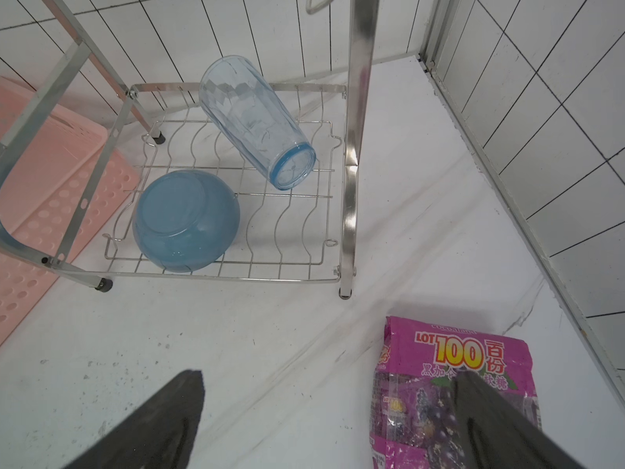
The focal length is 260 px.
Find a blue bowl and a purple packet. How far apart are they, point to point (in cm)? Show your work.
Blue bowl: pixel (186, 219), depth ~ 26.5 cm
Purple packet: pixel (450, 352), depth ~ 24.5 cm
Difference across the image ~ 28.2 cm
Depth difference = 26.5 - 24.5 = 2.0 cm
Distance = sqrt(difference across the image**2 + depth difference**2) = sqrt(28.2**2 + 2.0**2) = 28.3 cm
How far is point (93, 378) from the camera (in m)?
0.298
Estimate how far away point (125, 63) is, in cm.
42.0
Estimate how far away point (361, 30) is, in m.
0.128
